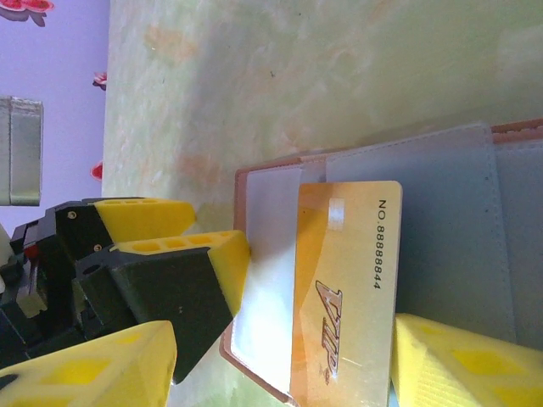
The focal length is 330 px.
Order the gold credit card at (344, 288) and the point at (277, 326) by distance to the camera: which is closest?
The gold credit card at (344, 288)
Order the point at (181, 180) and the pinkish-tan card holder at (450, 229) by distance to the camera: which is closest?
The pinkish-tan card holder at (450, 229)
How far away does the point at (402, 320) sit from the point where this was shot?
3.3 inches
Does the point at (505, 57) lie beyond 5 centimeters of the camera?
Yes
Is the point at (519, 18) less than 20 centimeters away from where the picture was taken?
Yes
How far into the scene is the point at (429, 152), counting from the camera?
4.0 inches
